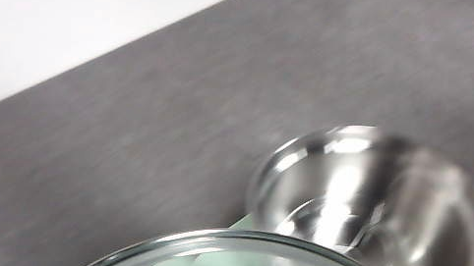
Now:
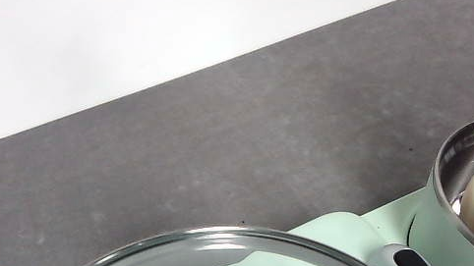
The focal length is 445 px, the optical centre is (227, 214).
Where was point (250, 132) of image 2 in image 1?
[88, 157]
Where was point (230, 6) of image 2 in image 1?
[47, 17]
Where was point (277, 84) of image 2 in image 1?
[116, 99]
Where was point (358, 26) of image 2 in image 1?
[197, 26]
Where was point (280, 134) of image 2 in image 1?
[122, 156]
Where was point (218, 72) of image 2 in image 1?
[49, 89]
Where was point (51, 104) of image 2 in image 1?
out of view
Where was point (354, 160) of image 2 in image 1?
[201, 176]
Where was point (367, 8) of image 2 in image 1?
[205, 6]
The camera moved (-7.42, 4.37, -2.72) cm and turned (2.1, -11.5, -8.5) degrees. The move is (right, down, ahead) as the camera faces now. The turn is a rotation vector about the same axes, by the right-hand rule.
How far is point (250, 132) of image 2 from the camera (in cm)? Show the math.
In image 1: (88, 157)
Lens distortion: small
Without the rotation = (88, 157) rotated by (-2.1, 11.5, 8.5) degrees = (190, 163)
Shift in x = 190 - 250 = -60 px
Pixels from centre = 190 - 227 = -37 px
Depth = (focal length * move right - pixels from centre * move ahead) / shift = (445 * (-7.42) - (-37) * (-2.72)) / (-60) = (-3301.9 - 100.64) / (-60) = -3402.54 / (-60) = 56.7 cm
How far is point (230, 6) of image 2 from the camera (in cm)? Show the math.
In image 1: (47, 17)
Lens distortion: small
Without the rotation = (47, 17) rotated by (-2.1, 11.5, 8.5) degrees = (173, 29)
Shift in x = 173 - 230 = -57 px
Pixels from centre = 173 - 227 = -54 px
Depth = (focal length * move right - pixels from centre * move ahead) / shift = (445 * (-7.42) - (-54) * (-2.72)) / (-57) = (-3301.9 - 146.88) / (-57) = -3448.78 / (-57) = 60.5 cm
